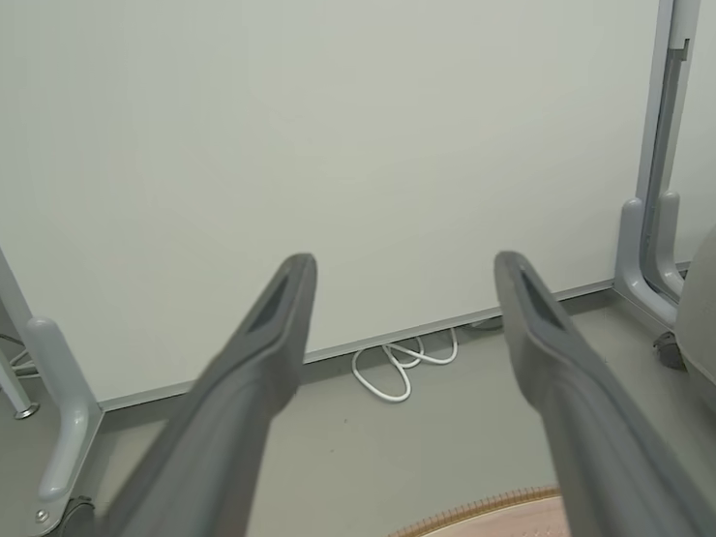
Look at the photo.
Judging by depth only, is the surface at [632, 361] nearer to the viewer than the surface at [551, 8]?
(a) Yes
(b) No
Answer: b
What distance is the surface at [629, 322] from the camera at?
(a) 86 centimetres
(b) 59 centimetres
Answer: a
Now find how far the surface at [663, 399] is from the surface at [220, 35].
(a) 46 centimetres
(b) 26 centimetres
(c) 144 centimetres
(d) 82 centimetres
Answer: d
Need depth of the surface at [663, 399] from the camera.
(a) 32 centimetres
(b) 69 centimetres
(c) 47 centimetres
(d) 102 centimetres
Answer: b
